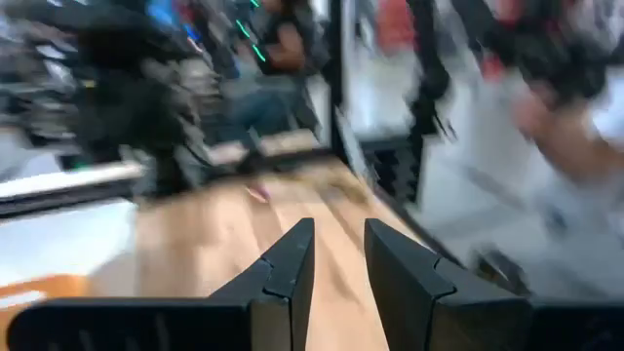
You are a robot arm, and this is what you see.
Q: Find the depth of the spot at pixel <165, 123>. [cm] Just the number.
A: 30.2
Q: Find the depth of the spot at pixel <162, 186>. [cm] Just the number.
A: 62.2
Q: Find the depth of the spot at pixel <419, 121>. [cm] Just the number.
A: 77.9
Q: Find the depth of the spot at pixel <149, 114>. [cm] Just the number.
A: 28.9
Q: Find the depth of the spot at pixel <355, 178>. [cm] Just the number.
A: 64.7
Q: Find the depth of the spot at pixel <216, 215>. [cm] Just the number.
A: 54.9
